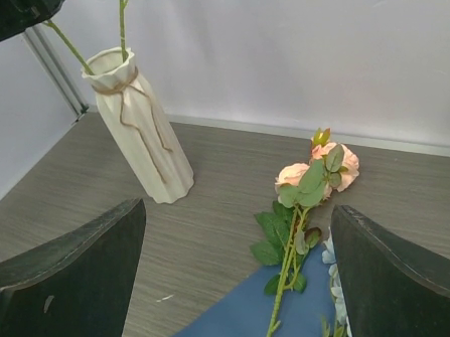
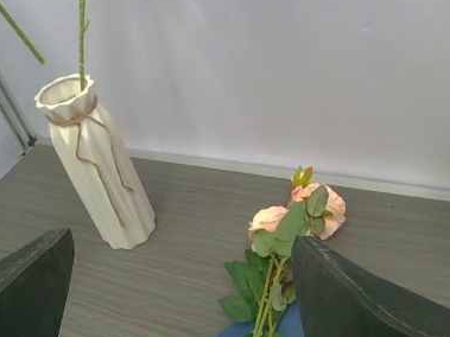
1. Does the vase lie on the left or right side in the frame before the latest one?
left
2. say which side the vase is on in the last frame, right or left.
left
